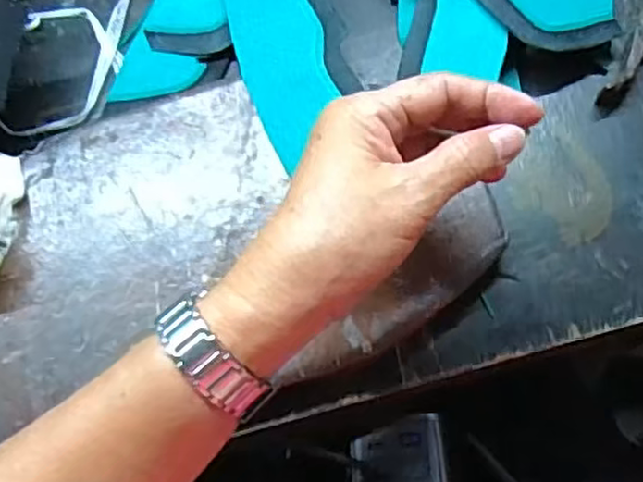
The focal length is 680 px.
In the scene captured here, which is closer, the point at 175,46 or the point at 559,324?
the point at 559,324

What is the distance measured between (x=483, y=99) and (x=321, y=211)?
0.088 meters

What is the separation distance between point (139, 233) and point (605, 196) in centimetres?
25.8

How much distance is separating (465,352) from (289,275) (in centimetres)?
14.8

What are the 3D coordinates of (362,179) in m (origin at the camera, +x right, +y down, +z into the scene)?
(0.015, -0.024, 0.253)

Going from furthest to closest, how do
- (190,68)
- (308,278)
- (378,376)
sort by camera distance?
(190,68) → (378,376) → (308,278)

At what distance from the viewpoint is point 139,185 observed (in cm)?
37.5

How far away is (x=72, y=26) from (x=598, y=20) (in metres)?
0.325

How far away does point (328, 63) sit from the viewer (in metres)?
0.382

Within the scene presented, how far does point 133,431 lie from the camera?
0.253 meters

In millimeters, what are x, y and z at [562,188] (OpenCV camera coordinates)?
(138, -31, 379)

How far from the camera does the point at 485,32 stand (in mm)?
383

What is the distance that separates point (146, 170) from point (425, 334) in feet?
0.573

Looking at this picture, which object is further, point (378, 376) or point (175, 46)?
point (175, 46)

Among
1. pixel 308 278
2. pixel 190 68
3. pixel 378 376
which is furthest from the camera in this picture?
pixel 190 68

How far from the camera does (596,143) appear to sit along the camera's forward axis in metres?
0.385

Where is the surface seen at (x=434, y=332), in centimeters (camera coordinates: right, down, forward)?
(6.0, 4.7, 36.3)

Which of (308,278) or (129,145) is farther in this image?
(129,145)

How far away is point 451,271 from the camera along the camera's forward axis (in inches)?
13.86

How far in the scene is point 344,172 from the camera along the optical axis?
25.5 cm

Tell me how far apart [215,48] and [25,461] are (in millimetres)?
251

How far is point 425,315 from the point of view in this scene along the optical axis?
348 millimetres

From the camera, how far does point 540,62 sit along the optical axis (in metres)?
0.399
